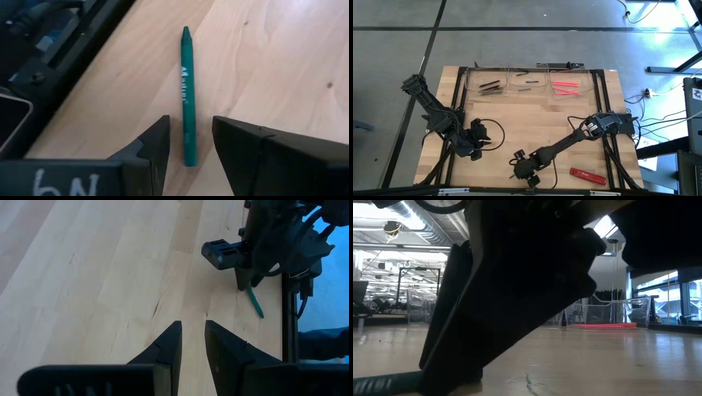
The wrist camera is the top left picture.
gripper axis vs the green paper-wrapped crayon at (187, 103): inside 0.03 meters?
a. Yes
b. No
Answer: a. Yes
